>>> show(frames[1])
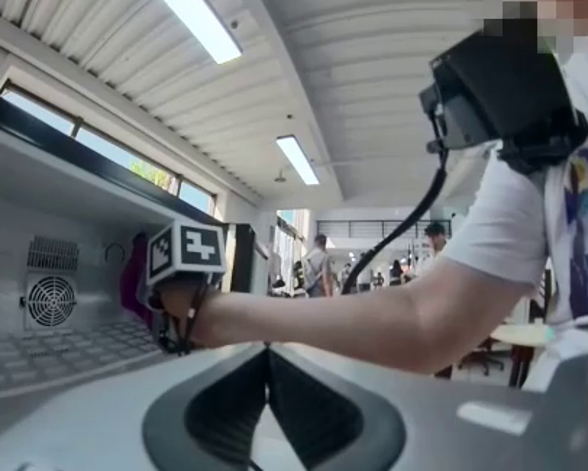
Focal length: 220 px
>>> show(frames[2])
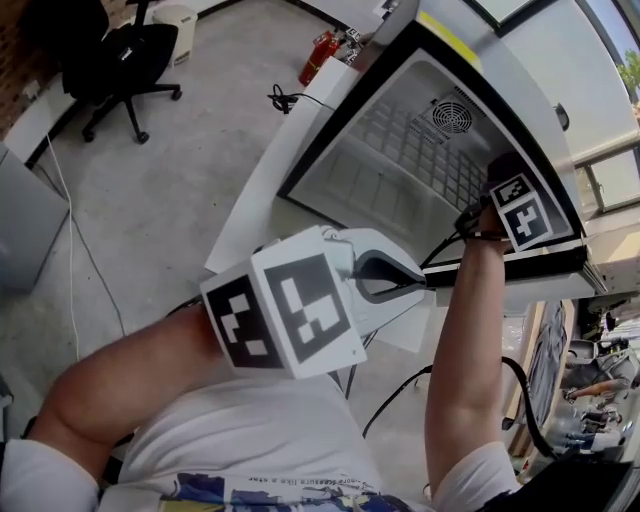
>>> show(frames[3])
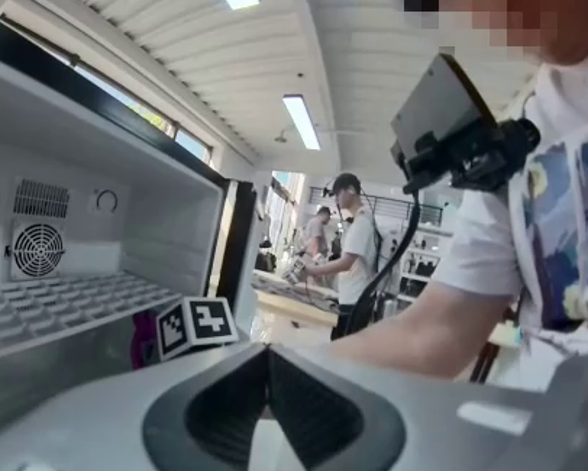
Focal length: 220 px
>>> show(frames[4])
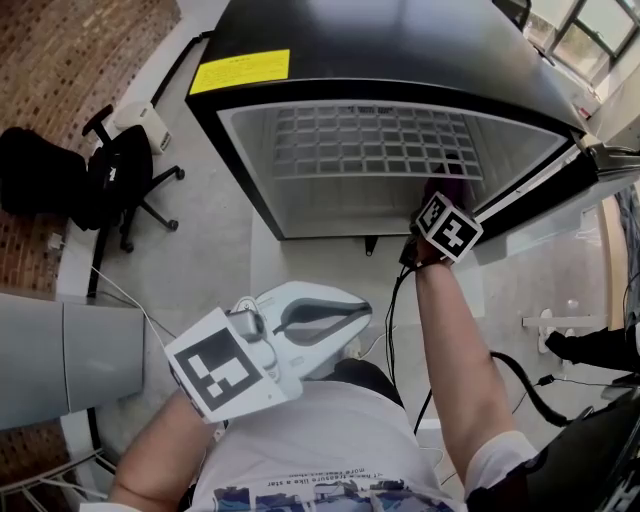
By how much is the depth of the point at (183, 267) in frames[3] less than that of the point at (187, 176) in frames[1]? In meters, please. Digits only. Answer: 2.6
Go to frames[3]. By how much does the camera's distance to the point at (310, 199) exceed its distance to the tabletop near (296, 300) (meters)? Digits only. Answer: 2.9
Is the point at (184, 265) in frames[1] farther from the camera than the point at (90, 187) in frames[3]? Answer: No.
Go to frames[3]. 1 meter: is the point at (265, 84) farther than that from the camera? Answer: Yes.
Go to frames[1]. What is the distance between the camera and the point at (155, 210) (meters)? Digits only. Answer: 0.2
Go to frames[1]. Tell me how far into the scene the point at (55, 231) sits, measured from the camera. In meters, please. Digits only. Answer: 0.2
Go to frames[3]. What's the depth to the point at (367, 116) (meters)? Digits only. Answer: 2.4
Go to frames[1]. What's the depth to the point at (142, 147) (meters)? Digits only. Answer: 2.1
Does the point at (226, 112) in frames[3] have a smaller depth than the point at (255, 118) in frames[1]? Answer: No.
